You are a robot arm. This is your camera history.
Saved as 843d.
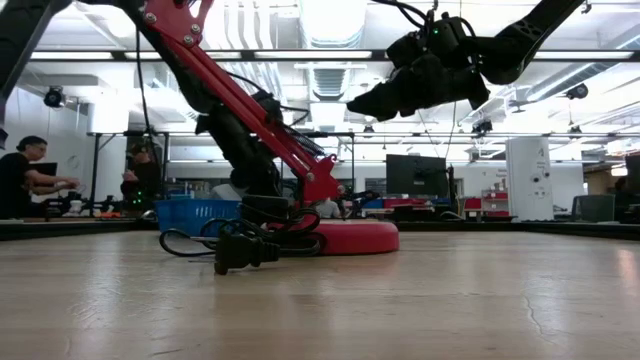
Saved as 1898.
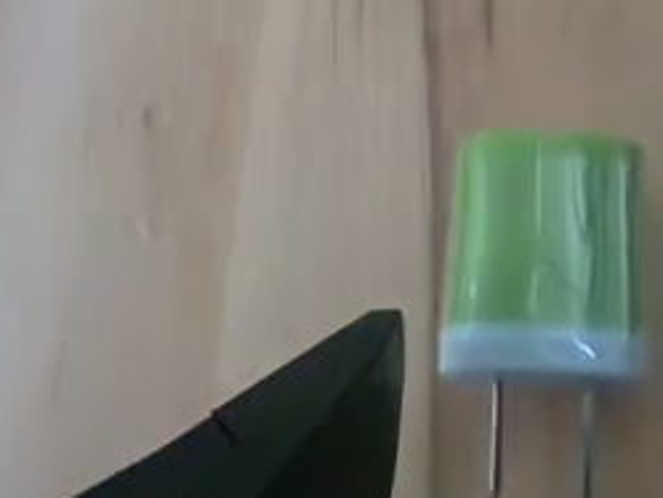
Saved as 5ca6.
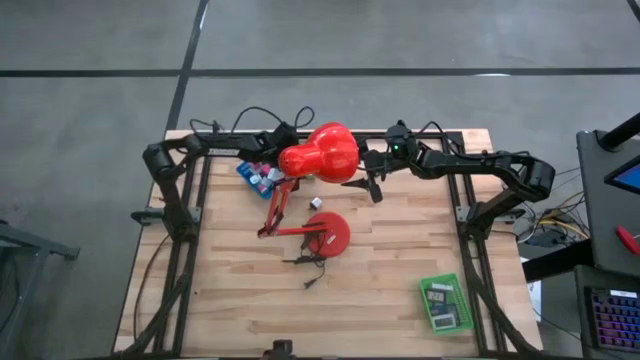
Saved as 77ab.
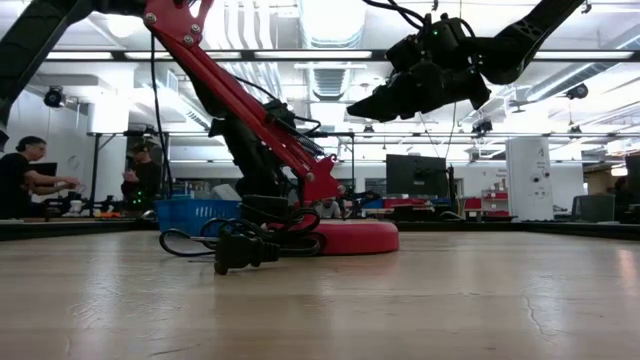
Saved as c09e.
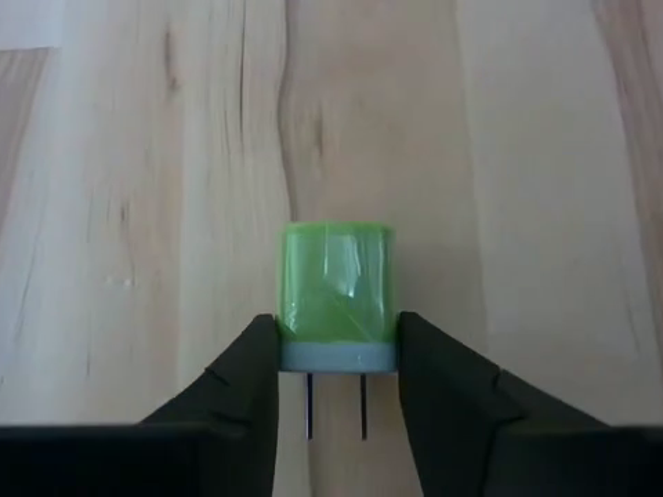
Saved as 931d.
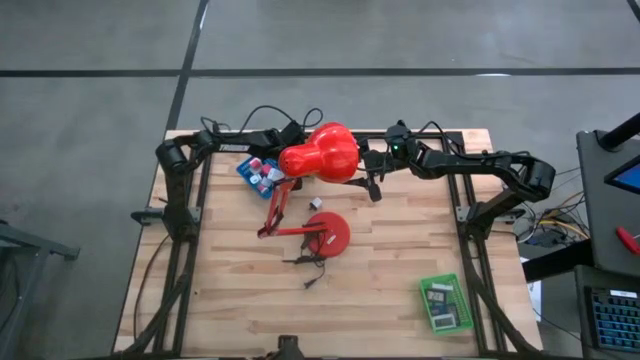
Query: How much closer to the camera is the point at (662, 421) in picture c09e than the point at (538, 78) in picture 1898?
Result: 3.0 centimetres
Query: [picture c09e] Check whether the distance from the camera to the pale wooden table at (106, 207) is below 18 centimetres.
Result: Yes
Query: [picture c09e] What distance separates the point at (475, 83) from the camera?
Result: About 13.4 centimetres
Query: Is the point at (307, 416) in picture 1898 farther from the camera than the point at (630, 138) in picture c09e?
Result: No
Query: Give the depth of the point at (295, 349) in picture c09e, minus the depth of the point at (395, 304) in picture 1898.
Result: -5.2 centimetres
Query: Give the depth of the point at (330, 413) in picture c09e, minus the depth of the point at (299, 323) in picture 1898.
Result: -2.9 centimetres
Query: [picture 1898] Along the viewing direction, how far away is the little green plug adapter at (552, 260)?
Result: About 11.1 centimetres
